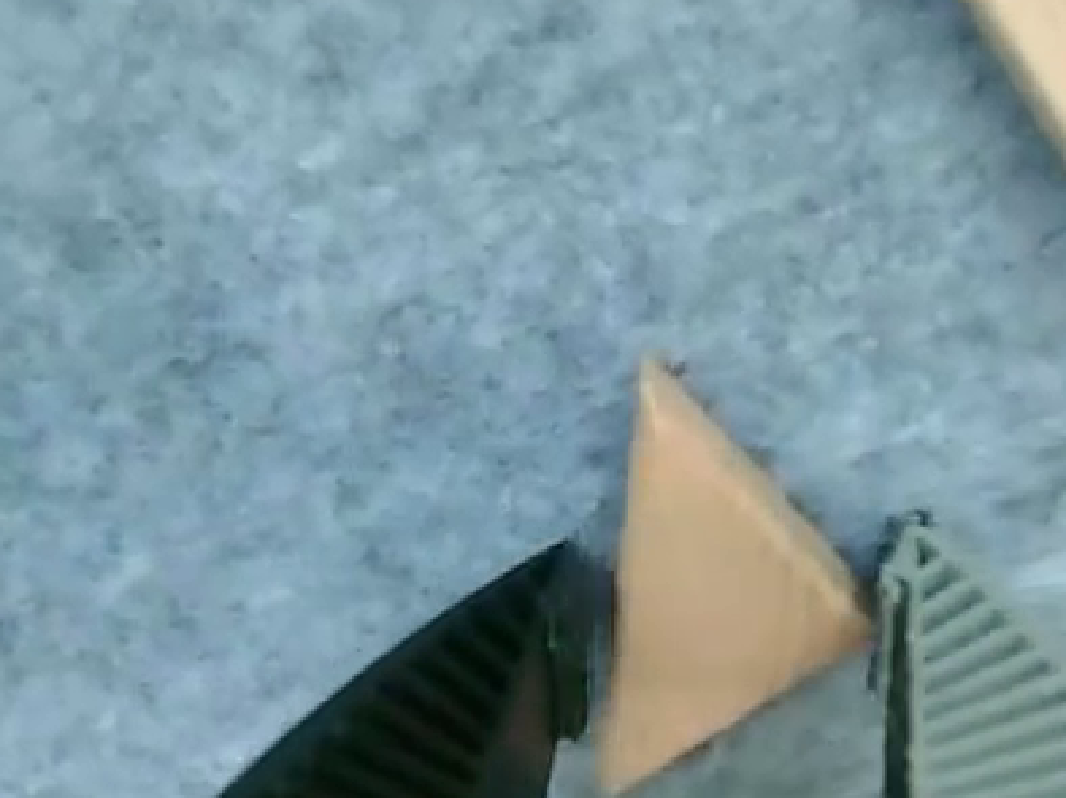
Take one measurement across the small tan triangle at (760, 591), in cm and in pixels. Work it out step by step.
True size ≈ 2.3 cm
Opposite edges: (614, 575), (862, 603)
Size in the image = √((862 - 614)² + (603 - 575)²) = 250 px
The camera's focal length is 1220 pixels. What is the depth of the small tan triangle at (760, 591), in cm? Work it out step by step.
Distance = focal length × true size / size in the image = 1220 × 2.3 / 250 = 11.2 cm
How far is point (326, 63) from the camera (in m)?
0.10
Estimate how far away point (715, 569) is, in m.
0.11
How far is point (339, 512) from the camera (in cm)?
11.5
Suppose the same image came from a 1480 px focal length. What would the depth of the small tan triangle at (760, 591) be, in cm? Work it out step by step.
Distance = focal length × true size / size in the image = 1480 × 2.3 / 250 = 13.6 cm
